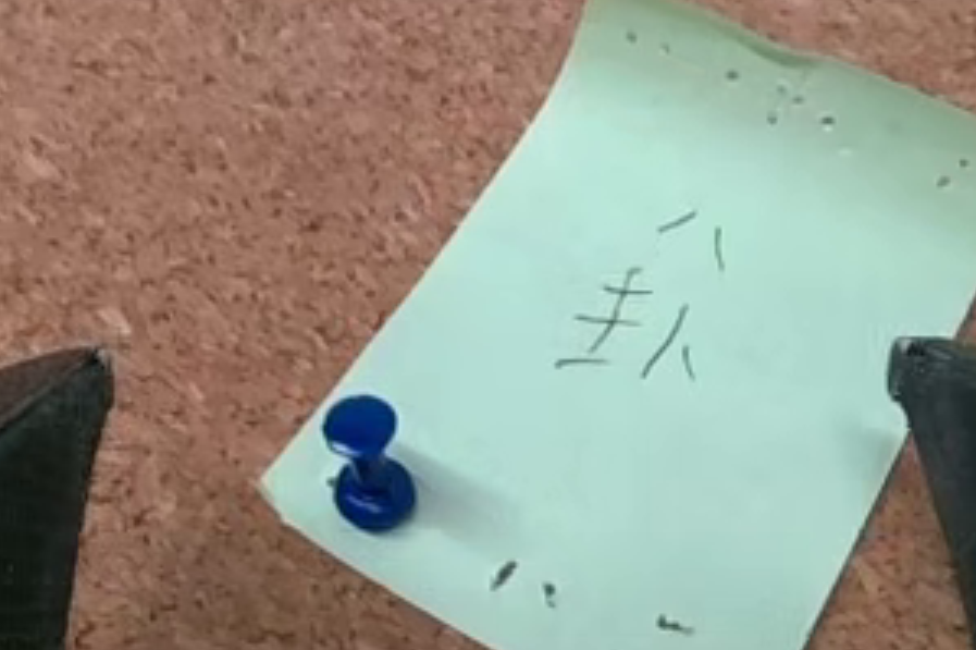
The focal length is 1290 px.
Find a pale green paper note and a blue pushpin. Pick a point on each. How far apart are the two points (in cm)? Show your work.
Pale green paper note: at (677, 481), depth ≈ 12.3 cm
Blue pushpin: at (373, 491), depth ≈ 12.0 cm
Offset across the image ≈ 2.9 cm
Depth offset = 12.3 - 12.0 = 0.3 cm
Distance = sqrt(offset across the image^2 + depth offset^2) = sqrt(2.9^2 + 0.3^2) = 2.9 cm
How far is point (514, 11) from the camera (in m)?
0.163
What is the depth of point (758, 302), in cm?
13.5
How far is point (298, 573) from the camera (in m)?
0.120
